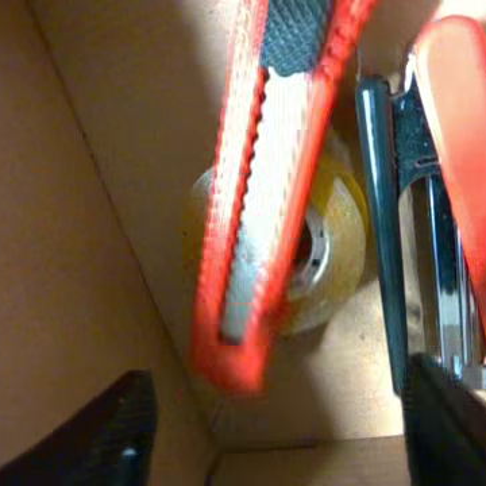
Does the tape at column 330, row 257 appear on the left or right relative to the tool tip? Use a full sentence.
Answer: The tape at column 330, row 257 is positioned to the gripper's right.
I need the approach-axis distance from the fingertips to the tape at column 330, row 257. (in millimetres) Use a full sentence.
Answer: Only counting the approach direction, the tape at column 330, row 257 is forward of the fingertip plane by 36mm.
